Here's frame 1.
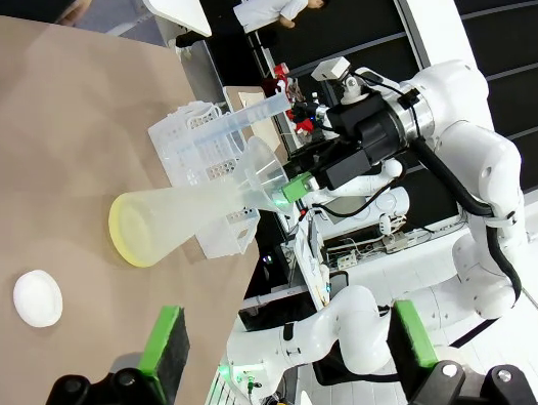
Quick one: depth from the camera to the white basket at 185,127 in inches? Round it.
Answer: About 24 inches.
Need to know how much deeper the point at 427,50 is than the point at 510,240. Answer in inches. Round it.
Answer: About 130 inches.
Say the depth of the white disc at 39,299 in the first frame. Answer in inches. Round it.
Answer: About 11 inches.
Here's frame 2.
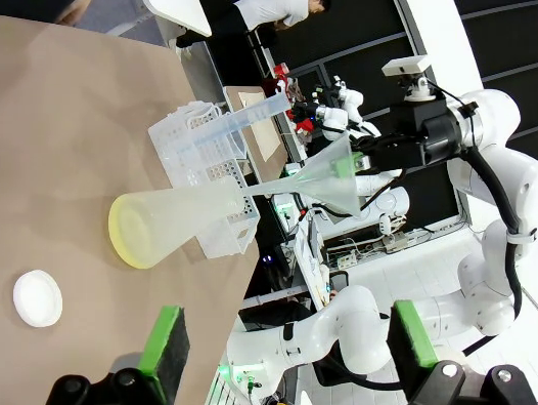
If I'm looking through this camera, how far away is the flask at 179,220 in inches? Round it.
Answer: About 17 inches.
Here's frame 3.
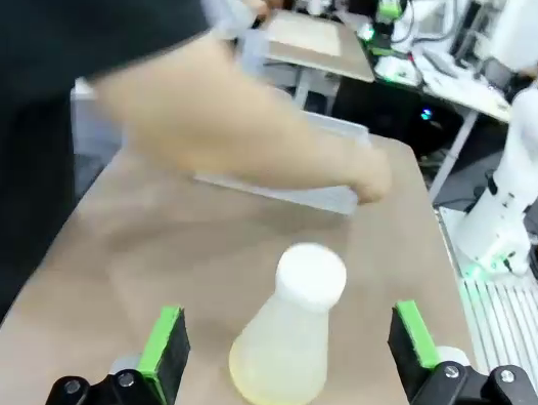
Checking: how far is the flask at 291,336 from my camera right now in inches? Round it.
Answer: About 11 inches.
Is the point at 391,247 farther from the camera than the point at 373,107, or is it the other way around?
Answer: The point at 373,107.
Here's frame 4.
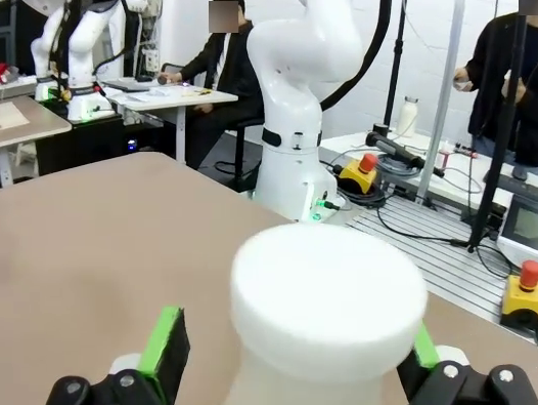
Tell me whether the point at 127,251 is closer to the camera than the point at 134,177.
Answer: Yep.
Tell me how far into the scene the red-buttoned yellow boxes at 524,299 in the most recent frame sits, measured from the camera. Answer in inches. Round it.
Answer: About 18 inches.
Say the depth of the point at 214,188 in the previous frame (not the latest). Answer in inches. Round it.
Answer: About 24 inches.
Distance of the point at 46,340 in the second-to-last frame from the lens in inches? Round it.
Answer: About 14 inches.
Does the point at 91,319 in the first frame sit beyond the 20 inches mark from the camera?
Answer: Nope.
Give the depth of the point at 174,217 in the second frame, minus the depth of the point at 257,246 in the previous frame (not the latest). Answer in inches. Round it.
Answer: -3 inches.
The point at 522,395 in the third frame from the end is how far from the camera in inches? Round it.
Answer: About 3 inches.
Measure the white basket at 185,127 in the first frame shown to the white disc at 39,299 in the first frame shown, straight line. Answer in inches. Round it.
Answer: About 15 inches.
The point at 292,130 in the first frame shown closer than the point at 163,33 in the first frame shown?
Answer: Nope.
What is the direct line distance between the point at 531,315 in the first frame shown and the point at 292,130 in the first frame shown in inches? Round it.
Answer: About 117 inches.
